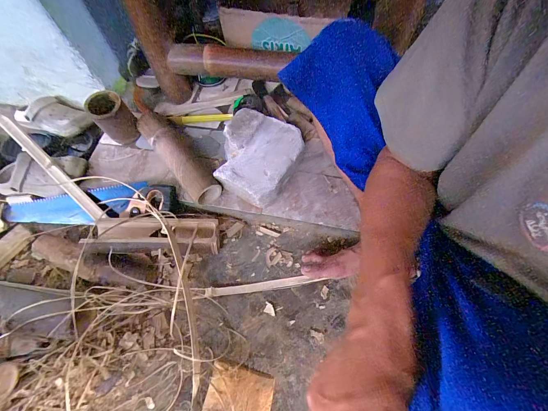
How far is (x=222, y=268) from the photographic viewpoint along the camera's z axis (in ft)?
1.972

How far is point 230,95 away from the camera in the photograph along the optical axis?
0.781 m

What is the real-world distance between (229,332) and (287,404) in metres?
0.167

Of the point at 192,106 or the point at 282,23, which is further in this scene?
the point at 192,106

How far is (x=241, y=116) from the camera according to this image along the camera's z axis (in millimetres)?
643

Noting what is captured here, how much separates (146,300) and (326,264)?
375 millimetres

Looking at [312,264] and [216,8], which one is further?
[216,8]

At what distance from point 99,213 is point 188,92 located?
0.408m

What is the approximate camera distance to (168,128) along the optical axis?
693mm

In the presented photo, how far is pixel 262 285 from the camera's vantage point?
57.4 cm

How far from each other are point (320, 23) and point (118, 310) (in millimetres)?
757

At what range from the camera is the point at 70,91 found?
2.424ft

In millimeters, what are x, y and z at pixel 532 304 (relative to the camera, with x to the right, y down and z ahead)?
(221, 84, 228)

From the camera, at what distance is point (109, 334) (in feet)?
1.735

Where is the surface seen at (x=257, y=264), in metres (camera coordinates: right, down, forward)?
(-0.037, 0.134, 0.603)

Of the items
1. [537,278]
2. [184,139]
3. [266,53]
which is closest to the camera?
[537,278]

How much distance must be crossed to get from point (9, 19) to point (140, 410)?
0.831 meters

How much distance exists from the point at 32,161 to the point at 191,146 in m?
0.388

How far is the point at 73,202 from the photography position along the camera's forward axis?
64.2 centimetres

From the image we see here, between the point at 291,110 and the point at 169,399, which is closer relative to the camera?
the point at 169,399

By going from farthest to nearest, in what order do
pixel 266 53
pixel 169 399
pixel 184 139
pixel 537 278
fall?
1. pixel 184 139
2. pixel 266 53
3. pixel 169 399
4. pixel 537 278

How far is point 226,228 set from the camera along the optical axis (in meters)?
0.645

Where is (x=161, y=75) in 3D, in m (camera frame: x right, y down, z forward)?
(-0.292, -0.338, 0.689)
